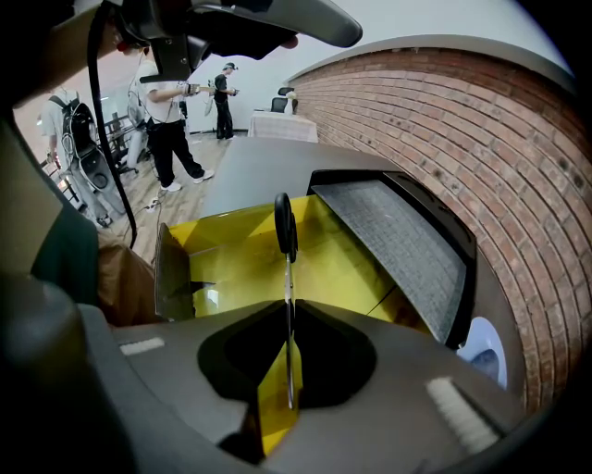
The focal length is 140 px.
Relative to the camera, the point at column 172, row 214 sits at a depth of 114 centimeters.
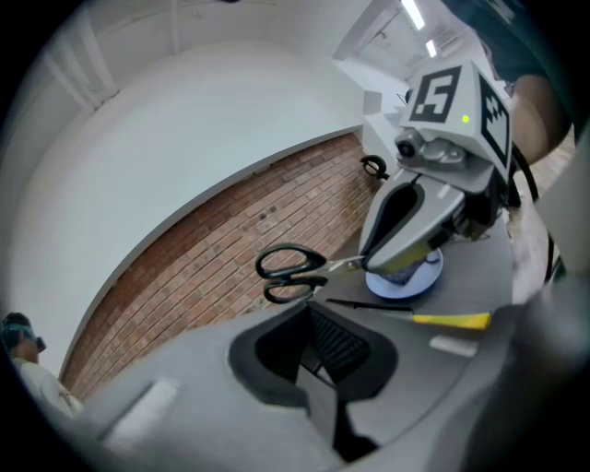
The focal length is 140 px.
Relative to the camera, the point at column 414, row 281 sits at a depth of 33 centimeters.
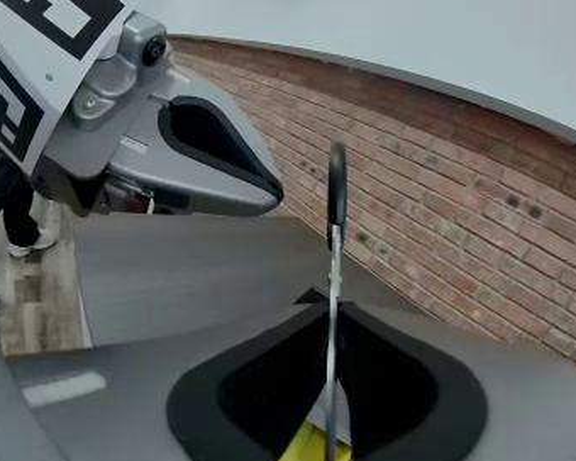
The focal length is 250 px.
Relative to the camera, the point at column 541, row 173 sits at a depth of 51 centimeters.
